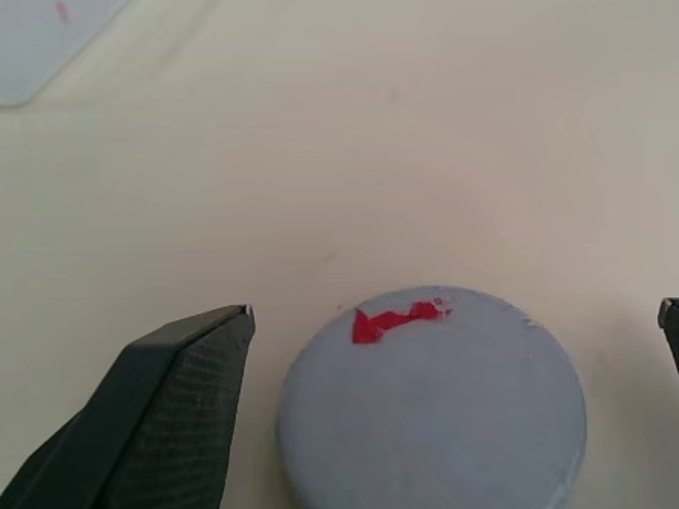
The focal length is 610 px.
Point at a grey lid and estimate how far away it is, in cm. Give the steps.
Position in the image: (434, 428)
Opposite edges: (295, 492), (576, 372)
Apparent size = √((576 - 295)² + (492 - 372)²) = 306 px
Actual size ≈ 4.6 cm
Distance = focal length · actual size / apparent size = 610 · 4.6 / 306 = 9.2 cm
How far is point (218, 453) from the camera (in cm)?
7.9
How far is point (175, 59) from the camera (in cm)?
21.8
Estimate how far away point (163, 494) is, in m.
0.065
